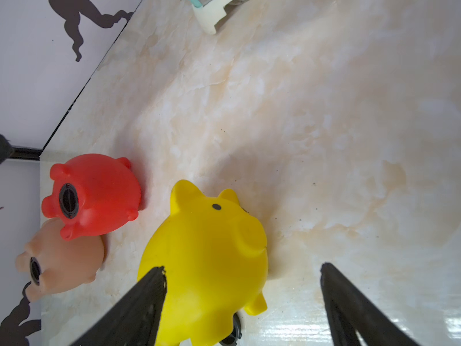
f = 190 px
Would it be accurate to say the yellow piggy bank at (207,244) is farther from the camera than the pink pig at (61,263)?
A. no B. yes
A

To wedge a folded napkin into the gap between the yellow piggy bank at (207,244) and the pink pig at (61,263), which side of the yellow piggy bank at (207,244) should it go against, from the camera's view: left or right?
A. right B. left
B

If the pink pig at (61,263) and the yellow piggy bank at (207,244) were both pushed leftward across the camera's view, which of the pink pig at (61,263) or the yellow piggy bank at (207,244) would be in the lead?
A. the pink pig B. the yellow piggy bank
A

